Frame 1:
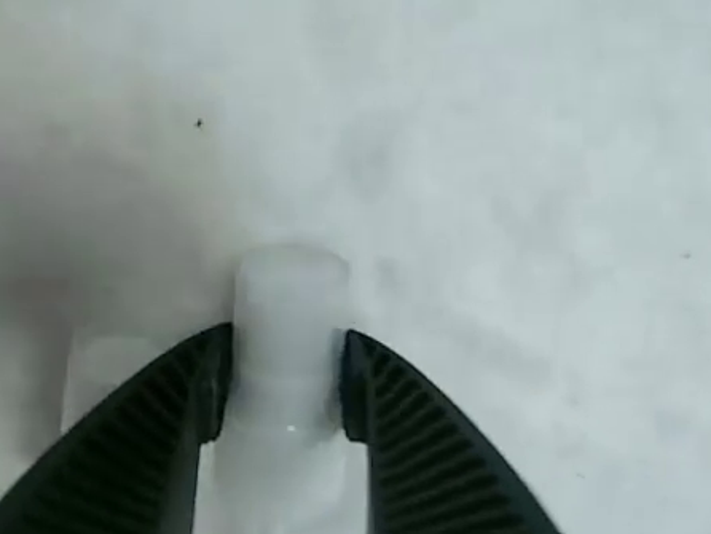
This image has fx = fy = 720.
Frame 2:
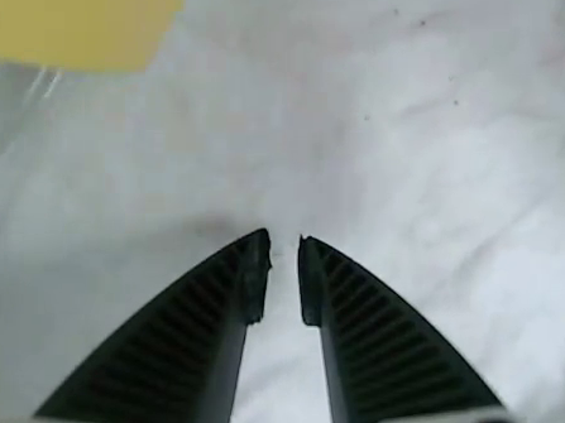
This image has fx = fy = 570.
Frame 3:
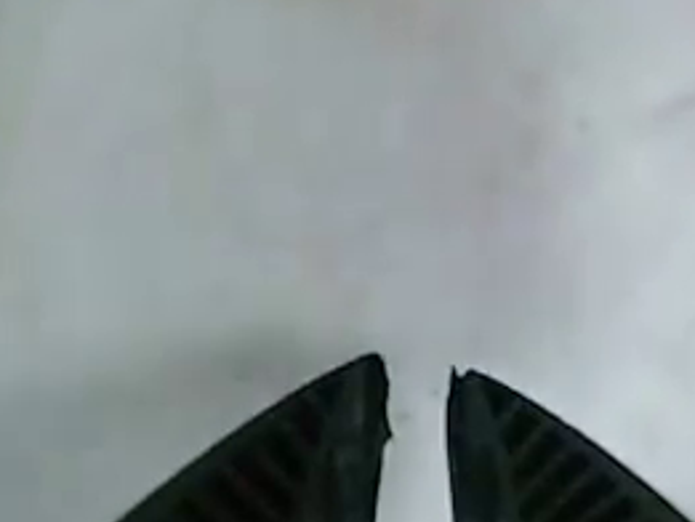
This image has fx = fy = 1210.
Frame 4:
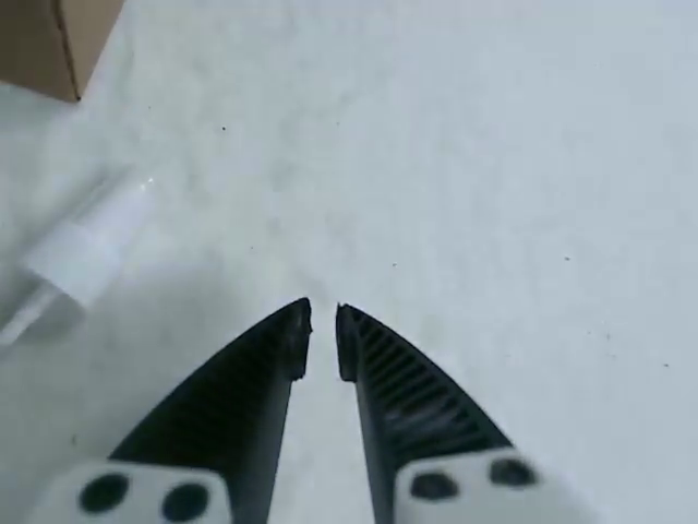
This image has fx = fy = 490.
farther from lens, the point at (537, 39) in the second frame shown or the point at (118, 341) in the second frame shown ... the point at (537, 39) in the second frame shown
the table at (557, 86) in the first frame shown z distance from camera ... 10.7 cm
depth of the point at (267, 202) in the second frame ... 14.1 cm
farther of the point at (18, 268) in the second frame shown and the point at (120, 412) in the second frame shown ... the point at (18, 268) in the second frame shown
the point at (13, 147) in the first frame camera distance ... 10.9 cm
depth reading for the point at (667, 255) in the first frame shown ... 12.1 cm
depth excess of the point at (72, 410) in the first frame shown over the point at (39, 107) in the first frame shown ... 2.3 cm
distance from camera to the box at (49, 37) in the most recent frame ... 13.8 cm
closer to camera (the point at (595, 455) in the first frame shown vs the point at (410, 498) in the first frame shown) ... the point at (410, 498) in the first frame shown
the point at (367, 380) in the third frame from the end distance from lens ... 9.2 cm
